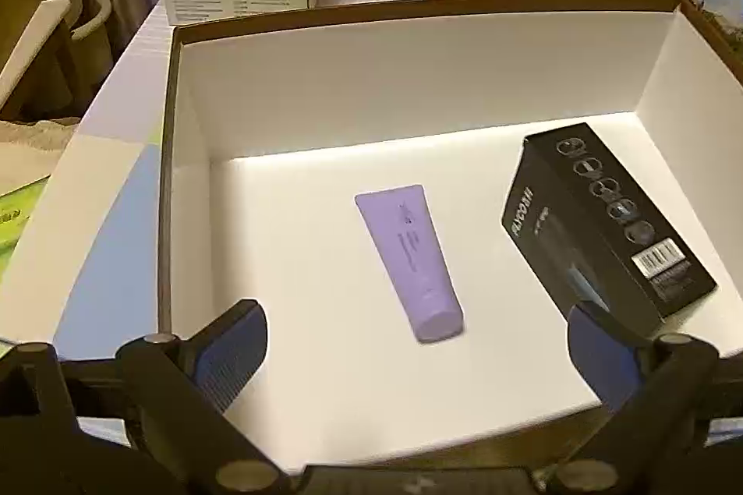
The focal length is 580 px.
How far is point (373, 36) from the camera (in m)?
0.344
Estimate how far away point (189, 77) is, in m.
0.326
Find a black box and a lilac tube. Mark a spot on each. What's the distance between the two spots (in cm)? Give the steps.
Black box: at (582, 224), depth ≈ 29.4 cm
Lilac tube: at (396, 217), depth ≈ 36.6 cm
Difference in the image plane ≈ 10.0 cm
Depth difference = 36.6 - 29.4 = 7.2 cm
Distance = sqrt(difference in the image plane^2 + depth difference^2) = sqrt(10.0^2 + 7.2^2) = 12.3 cm
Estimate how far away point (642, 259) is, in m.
0.274
